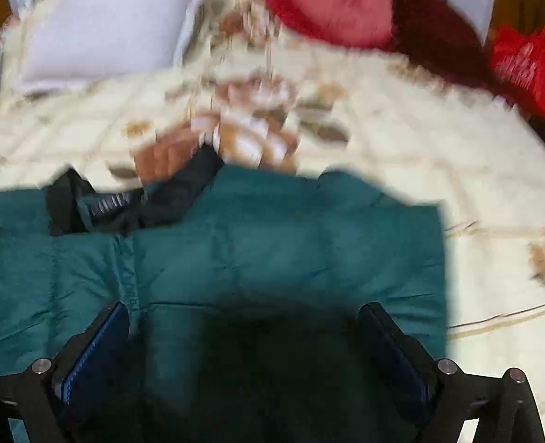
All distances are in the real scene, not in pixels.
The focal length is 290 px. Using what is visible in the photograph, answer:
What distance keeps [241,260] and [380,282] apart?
0.229 ft

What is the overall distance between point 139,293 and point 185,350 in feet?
0.122

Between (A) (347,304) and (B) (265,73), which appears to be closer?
(A) (347,304)

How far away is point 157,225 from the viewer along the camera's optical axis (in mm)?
183

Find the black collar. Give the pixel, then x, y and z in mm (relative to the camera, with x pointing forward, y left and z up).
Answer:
(123, 201), at (196, 112, 16)

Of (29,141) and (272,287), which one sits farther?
(29,141)

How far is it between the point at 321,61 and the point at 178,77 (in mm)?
301

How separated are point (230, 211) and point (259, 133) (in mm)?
152

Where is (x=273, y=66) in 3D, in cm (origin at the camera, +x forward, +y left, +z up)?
(47.0, -0.8, 28.0)

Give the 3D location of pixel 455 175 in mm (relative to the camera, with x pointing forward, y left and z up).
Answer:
(292, -221, 54)

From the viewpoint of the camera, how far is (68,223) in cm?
18.2

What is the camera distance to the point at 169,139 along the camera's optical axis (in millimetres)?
303

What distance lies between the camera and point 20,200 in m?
0.192

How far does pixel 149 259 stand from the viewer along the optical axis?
13.4 centimetres

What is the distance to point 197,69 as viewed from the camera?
443mm

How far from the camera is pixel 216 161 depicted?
22.9 centimetres

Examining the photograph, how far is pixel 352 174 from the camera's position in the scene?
220mm

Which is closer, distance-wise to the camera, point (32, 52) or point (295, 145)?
point (295, 145)
